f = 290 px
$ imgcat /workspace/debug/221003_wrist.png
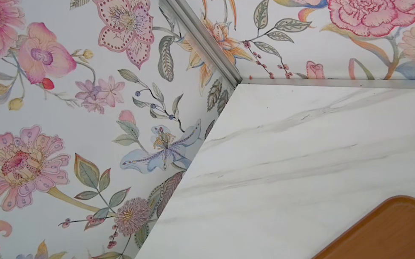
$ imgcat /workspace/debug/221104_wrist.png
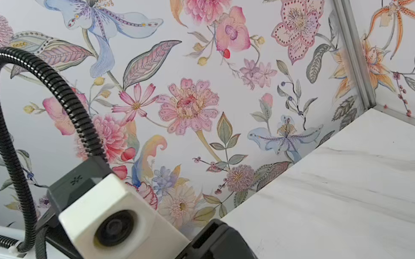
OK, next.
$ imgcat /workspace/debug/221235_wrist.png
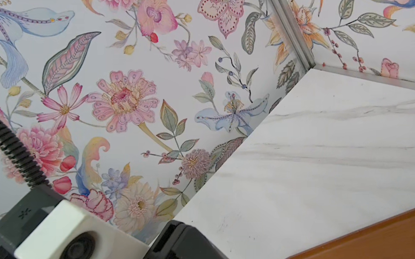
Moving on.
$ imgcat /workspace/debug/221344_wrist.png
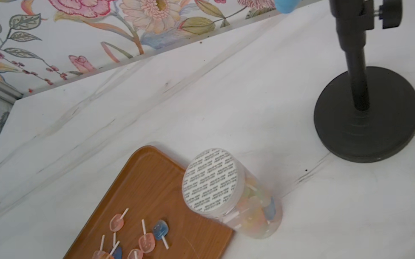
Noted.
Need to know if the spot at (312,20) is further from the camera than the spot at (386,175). yep
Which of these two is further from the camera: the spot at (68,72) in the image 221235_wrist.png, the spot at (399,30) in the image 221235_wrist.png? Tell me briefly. I think the spot at (68,72) in the image 221235_wrist.png.
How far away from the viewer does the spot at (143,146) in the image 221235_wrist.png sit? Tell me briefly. 30.8 inches, roughly.
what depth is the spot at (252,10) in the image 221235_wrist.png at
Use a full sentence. The camera is 31.3 inches from the spot at (252,10) in the image 221235_wrist.png.
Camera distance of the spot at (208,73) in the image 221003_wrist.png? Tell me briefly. Estimated at 33.7 inches.
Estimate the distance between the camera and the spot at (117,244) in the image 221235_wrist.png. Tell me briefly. About 6.8 inches from the camera.
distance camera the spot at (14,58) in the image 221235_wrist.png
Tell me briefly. 25.0 inches or so.
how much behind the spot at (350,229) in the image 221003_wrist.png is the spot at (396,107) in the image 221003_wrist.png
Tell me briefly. Depth difference is 2.8 inches.
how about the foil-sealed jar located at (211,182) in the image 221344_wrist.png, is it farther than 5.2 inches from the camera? yep
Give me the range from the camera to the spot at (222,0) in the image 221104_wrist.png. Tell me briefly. Roughly 26.9 inches.
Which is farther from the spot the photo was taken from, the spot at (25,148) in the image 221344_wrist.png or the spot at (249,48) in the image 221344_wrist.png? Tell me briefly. The spot at (25,148) in the image 221344_wrist.png is further.
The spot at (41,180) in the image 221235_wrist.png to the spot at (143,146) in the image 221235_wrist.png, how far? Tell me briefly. Approximately 23.6 inches.
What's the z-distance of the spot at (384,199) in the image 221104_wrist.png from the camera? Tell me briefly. Around 21.6 inches.
